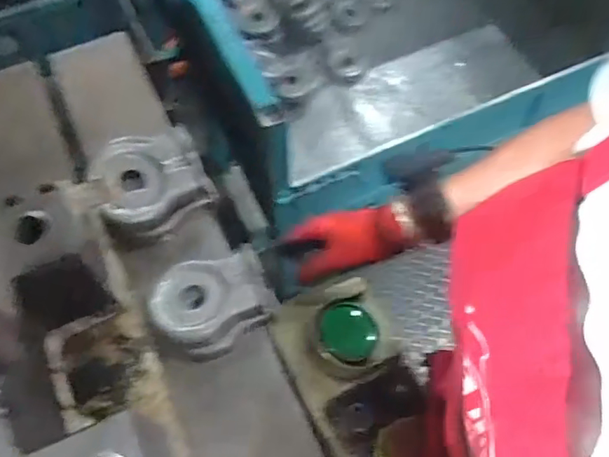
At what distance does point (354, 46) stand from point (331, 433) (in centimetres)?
109.5

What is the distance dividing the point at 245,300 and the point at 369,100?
0.87m

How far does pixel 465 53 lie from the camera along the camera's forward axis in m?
1.29

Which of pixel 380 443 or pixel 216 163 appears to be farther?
pixel 216 163

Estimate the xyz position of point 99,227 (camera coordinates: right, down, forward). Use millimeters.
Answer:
(-215, -1, 555)

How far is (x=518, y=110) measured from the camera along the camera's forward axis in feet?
3.27

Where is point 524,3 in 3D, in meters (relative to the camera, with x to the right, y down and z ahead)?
(0.672, -0.686, 1.615)

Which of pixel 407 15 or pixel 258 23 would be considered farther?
pixel 407 15

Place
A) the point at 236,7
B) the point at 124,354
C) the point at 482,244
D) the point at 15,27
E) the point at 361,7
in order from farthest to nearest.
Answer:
1. the point at 15,27
2. the point at 361,7
3. the point at 236,7
4. the point at 124,354
5. the point at 482,244

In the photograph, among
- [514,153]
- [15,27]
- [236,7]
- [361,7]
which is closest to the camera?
[514,153]

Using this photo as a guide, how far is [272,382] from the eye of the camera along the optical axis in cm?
57.4

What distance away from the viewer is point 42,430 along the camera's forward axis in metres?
0.43

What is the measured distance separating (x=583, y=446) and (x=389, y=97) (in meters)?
1.16

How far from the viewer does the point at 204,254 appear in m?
0.67

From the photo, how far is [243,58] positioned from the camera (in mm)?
1213

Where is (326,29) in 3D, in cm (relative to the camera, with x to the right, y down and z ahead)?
(5.6, -51.4, 136.4)

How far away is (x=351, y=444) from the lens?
55.2 centimetres

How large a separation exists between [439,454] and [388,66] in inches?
39.03

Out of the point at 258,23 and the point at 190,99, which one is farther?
the point at 190,99

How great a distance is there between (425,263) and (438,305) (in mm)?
46

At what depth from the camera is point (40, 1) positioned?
1513mm

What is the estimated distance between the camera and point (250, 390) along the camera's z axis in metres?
0.56

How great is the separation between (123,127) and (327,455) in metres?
0.54
